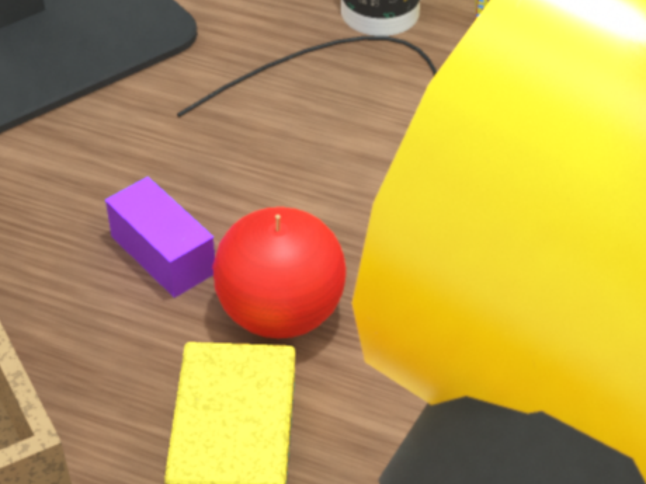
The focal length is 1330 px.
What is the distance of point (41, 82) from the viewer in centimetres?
91.0

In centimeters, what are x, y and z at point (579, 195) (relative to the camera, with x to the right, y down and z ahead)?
(4.1, -0.7, 21.4)

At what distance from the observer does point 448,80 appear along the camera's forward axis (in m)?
0.227

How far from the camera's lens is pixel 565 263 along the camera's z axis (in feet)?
0.707

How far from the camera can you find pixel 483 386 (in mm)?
233

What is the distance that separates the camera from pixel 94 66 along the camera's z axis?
0.922 m

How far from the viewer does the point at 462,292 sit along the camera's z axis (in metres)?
0.228

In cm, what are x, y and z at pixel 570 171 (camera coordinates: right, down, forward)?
(4.0, -1.1, 21.5)

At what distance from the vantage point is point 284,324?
731 millimetres

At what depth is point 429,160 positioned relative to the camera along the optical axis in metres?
0.228

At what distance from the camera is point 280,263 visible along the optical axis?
719 millimetres
